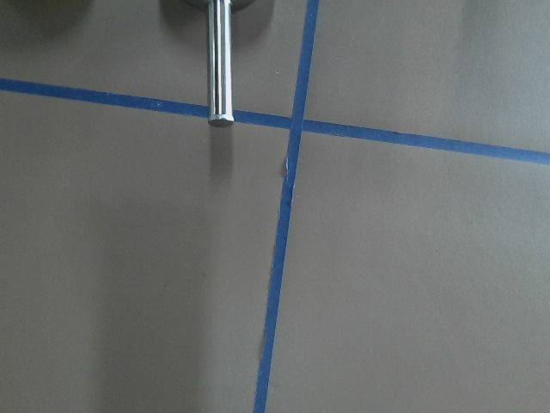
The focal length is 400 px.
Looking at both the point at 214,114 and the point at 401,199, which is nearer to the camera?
the point at 214,114

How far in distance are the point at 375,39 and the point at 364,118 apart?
68 mm

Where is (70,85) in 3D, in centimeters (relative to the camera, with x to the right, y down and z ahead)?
(-17.1, -9.9, 33.0)

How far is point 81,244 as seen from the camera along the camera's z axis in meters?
0.33

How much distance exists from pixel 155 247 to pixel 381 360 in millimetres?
215

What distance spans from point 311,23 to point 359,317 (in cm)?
25.4

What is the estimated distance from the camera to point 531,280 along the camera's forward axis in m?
0.35

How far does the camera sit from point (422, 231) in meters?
0.34

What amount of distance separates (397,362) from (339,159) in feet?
0.59

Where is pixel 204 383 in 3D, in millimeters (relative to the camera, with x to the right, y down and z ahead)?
(-60, 150, 334)

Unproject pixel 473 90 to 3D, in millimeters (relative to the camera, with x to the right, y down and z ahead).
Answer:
(171, -99, 344)

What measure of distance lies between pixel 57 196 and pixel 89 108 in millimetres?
78

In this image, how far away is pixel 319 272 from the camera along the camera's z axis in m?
0.34

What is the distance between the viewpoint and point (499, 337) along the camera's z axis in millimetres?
345

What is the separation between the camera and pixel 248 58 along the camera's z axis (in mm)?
336

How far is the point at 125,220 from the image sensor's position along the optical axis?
0.33 metres

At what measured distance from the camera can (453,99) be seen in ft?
1.13

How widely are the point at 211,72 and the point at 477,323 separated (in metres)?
0.30

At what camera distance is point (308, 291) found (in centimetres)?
33.8

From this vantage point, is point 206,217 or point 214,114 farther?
point 206,217
